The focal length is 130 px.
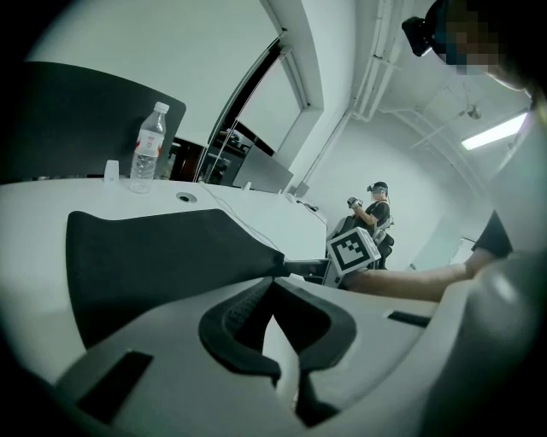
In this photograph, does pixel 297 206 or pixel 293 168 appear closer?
pixel 297 206

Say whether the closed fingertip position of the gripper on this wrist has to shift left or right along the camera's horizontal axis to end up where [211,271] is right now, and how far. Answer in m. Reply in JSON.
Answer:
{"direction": "left", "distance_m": 0.118}

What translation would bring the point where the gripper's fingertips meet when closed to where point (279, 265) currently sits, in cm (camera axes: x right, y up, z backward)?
(0.9, -7.9, -22.2)

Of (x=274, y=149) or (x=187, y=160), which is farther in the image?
(x=274, y=149)

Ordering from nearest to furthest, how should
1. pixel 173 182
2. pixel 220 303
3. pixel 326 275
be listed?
pixel 220 303
pixel 326 275
pixel 173 182

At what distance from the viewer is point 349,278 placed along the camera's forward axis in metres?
0.203

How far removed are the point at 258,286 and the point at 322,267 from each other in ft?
0.619

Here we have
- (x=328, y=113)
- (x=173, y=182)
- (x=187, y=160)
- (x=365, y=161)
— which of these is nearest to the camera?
(x=173, y=182)

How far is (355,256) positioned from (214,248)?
27.6 centimetres

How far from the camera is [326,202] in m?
2.488

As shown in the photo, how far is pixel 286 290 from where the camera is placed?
0.275ft

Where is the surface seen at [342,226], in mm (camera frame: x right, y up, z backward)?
(1431, -211, -2476)

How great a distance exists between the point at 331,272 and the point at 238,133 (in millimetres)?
965

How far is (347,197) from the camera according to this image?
235.4 cm

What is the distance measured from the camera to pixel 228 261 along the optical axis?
0.835 ft

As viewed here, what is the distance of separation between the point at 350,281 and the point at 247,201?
544mm

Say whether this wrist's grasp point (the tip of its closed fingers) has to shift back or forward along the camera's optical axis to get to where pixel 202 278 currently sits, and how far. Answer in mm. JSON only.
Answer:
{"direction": "forward", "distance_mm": 79}

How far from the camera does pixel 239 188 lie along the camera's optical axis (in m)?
0.747

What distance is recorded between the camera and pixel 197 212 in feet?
1.095

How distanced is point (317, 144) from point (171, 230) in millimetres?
2060

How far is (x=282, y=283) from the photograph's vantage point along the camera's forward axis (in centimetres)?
9.3

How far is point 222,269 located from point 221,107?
0.720 metres

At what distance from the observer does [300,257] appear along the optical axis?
0.436 meters

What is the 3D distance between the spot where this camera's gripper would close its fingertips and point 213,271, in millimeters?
163

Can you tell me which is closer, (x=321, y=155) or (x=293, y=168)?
(x=293, y=168)

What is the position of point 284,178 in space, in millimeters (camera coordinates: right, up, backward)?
(107, 355, -1185)

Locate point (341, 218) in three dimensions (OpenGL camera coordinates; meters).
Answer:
(1.397, -0.034, -2.455)
